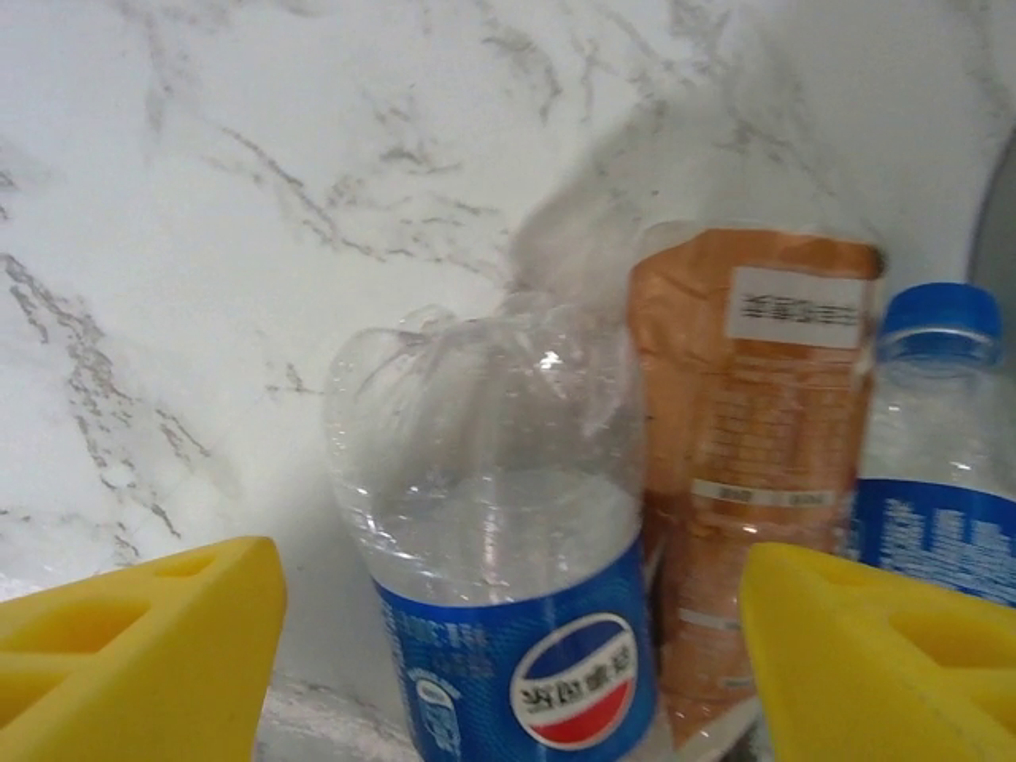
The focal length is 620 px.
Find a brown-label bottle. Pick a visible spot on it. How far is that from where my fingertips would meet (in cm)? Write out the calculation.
Where the fingertips would meet: at (512, 572), depth ≈ 9.5 cm
Brown-label bottle: at (746, 477), depth ≈ 12.6 cm
Forward = object depth - fingertip depth = 12.6 - 9.5 = 3.1 cm
Right of the fingertips ≈ 4.8 cm
Down from the fingertips ≈ -1.0 cm
Distance = √(forward² + right² + down²) = √(3.1² + 4.8² + (-1.0)²) = 5.8 cm
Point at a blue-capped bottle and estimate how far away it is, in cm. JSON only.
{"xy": [937, 461], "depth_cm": 15.5}
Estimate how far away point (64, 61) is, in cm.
12.9
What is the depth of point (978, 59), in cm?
21.9
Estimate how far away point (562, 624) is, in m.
0.108
